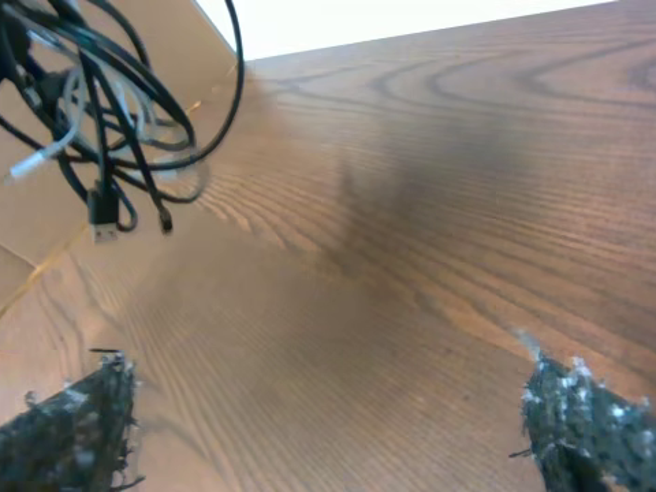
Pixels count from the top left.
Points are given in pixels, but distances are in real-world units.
Distance of the spot at pixel <447, 238> relative to the spot at pixel <413, 96>?
My estimate is 22.2 centimeters.

Camera-to-spot at pixel <571, 58> range?
39.6 centimeters or so.

What's the camera depth reading for the spot at pixel <433, 297>?
That's 32.1 centimeters.

How far is the spot at pixel <433, 297> from the spot at pixel <209, 23>?
Best guess: 83.8 centimeters.

